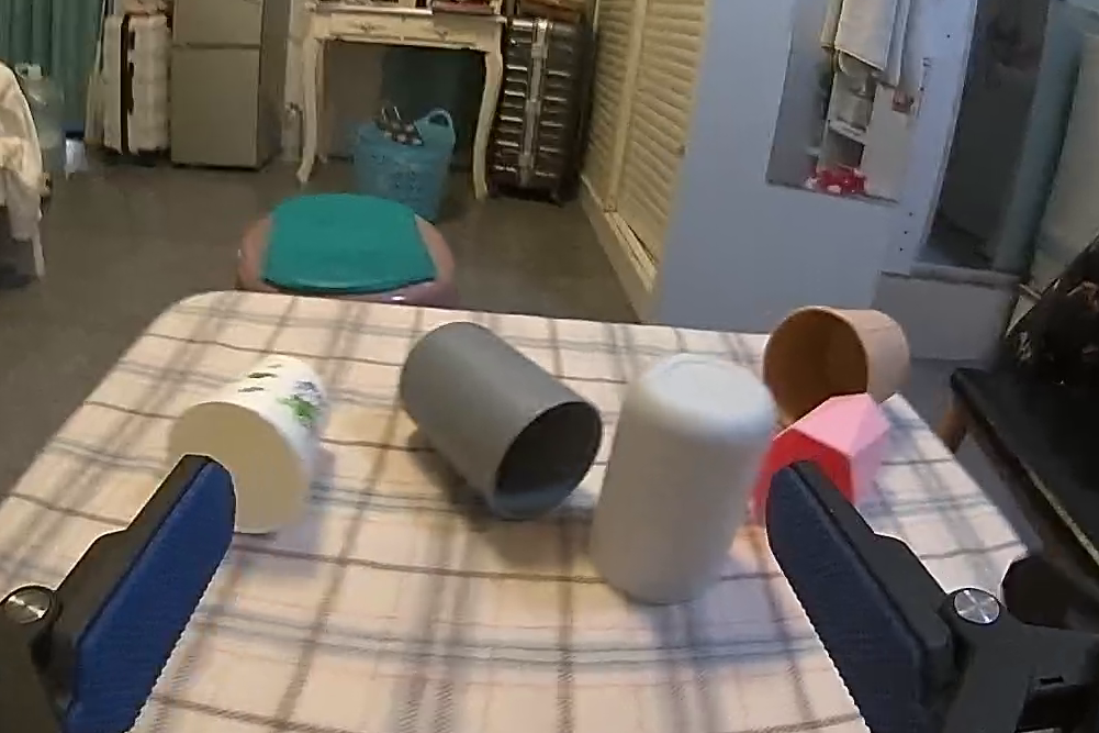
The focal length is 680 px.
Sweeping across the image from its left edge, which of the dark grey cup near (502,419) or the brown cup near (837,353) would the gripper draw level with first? the dark grey cup
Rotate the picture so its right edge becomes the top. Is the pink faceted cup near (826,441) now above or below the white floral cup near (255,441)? above
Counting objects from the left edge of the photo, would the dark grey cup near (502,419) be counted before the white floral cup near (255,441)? no
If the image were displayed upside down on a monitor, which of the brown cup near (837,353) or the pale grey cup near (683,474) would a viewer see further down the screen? the brown cup
